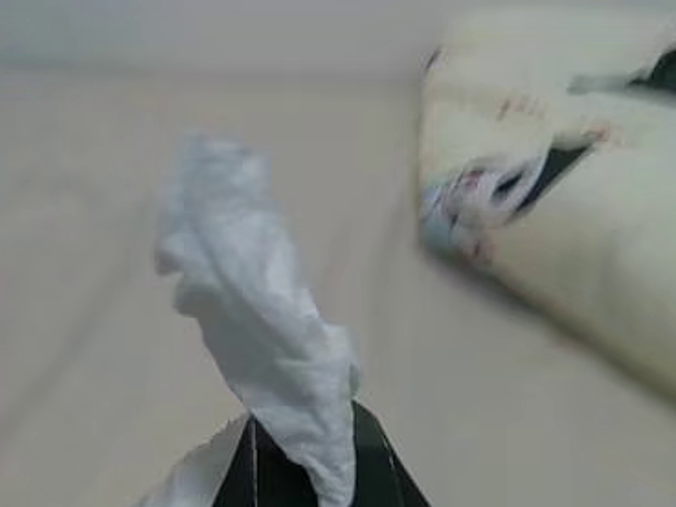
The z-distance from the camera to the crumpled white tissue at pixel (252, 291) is 3.1 in.
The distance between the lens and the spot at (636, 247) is 16.6 in.
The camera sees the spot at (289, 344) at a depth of 3.1 in.
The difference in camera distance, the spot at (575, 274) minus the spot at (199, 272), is 14.5 in.
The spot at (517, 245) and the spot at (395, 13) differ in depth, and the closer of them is the spot at (517, 245).
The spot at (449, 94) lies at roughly 30.3 in from the camera.
